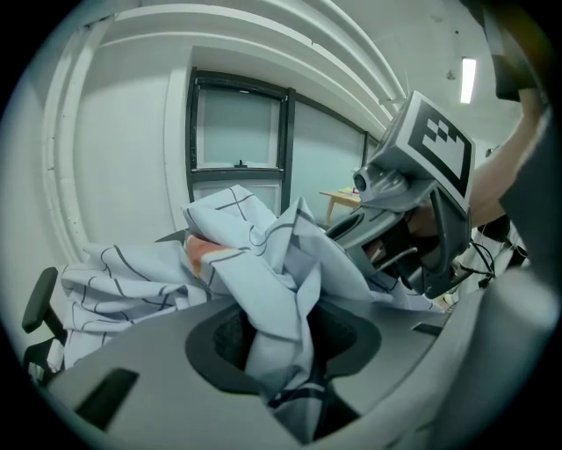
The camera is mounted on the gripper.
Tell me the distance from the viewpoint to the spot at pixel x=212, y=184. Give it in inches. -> 42 in.
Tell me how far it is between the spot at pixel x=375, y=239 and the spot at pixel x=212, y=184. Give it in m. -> 1.21 m.
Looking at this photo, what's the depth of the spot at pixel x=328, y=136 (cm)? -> 150 cm.
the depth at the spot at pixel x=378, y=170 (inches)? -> 4 in.
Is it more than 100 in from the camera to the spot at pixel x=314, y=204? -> No.
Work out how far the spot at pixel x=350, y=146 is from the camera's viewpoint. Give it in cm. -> 178 cm.
